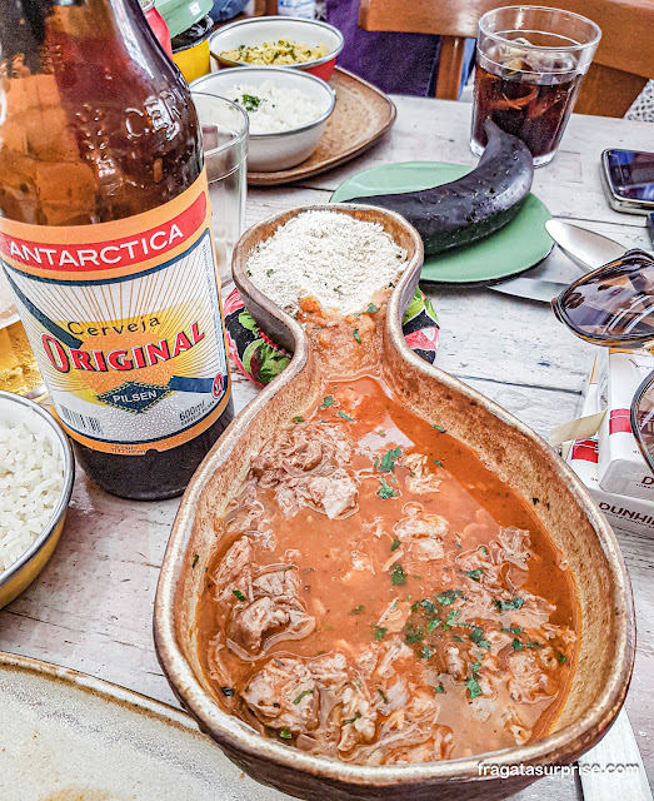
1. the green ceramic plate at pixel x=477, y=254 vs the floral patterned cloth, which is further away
Probably the green ceramic plate.
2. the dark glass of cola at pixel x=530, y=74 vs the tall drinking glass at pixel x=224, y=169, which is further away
Probably the dark glass of cola.
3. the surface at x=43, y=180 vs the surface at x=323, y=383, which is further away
Probably the surface at x=323, y=383.
